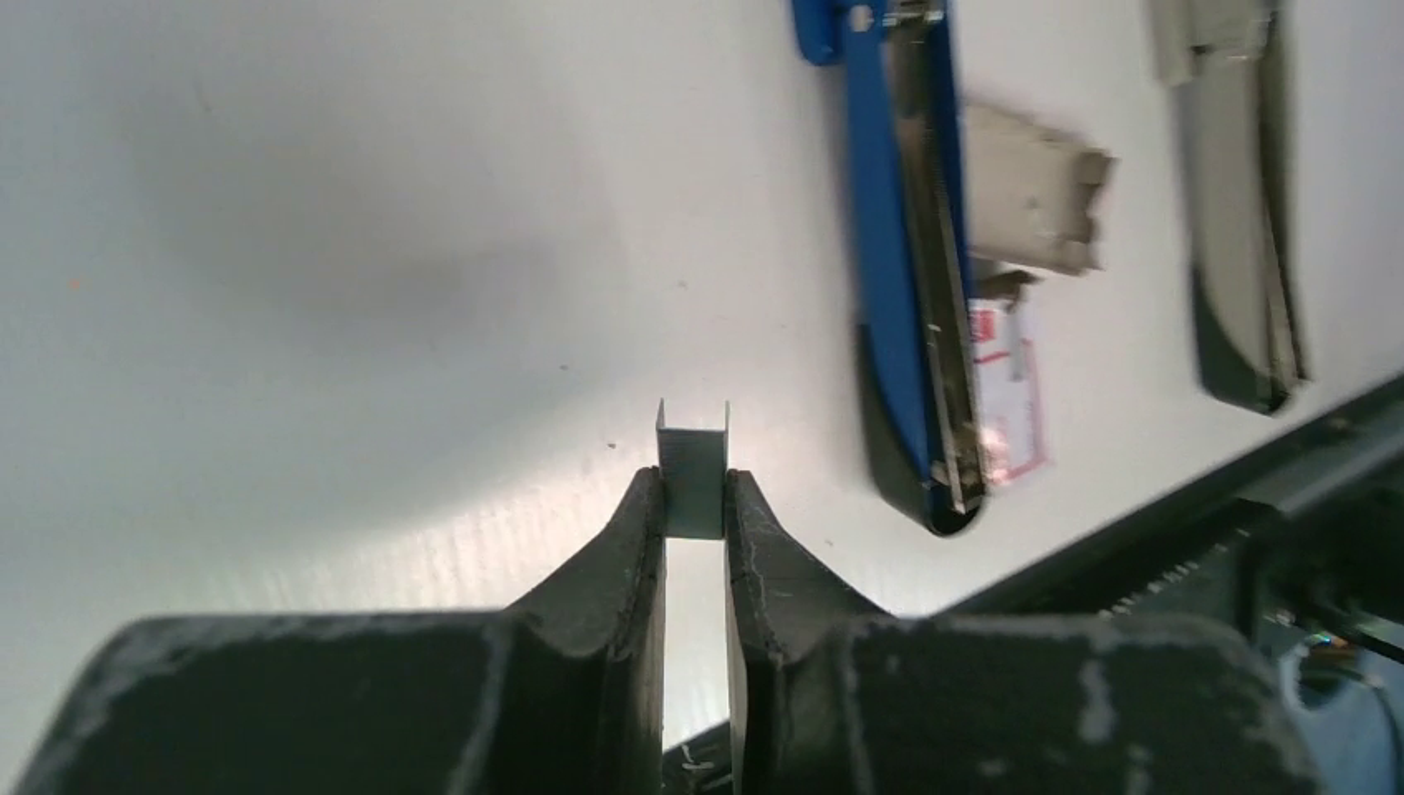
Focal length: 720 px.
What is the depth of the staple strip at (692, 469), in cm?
13.1
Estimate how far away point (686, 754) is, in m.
0.217
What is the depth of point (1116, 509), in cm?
29.2
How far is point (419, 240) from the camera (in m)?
0.156
